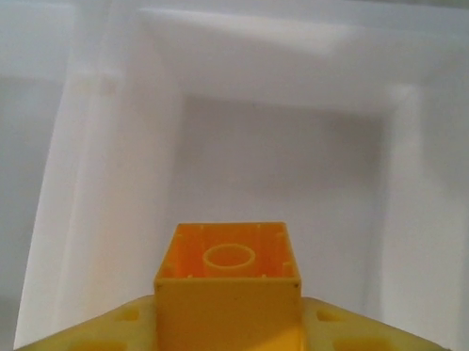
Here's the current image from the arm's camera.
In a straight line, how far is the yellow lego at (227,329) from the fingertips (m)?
0.012 meters

